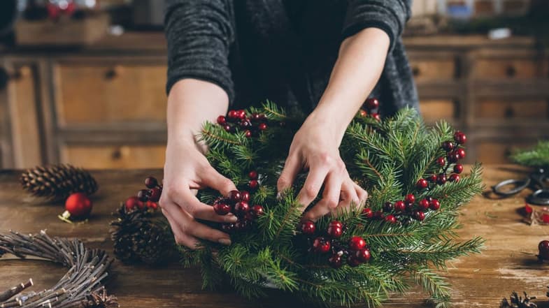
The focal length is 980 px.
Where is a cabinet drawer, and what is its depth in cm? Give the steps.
Pixel: (110, 92)
Edges: (55, 93), (164, 92)
Span in the image = √((164 − 55)² + (93 − 92)²) = 109 px
Actual span ≈ 32.5 cm
Distance from the camera = focal length × actual span ÷ span in the image = 980 × 32.5 ÷ 109 = 292.2 cm
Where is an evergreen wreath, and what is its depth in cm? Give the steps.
Pixel: (350, 236)
Edges: (205, 202), (482, 188)
Span in the image = √((482 − 205)² + (202 − 188)²) = 277 px
Actual span ≈ 33.0 cm
Distance from the camera = focal length × actual span ÷ span in the image = 980 × 33.0 ÷ 277 = 116.8 cm
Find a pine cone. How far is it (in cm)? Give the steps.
Pixel: (58, 181)
Edges: (21, 180), (96, 182)
Span in the image = √((96 − 21)² + (182 − 180)²) = 75 px
Actual span ≈ 11.5 cm
Distance from the camera = focal length × actual span ÷ span in the image = 980 × 11.5 ÷ 75 = 150.3 cm
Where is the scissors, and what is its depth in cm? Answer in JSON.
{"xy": [528, 183], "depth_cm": 151.8}
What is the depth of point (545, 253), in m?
1.24
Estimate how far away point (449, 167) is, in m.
1.26
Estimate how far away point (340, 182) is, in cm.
115.9
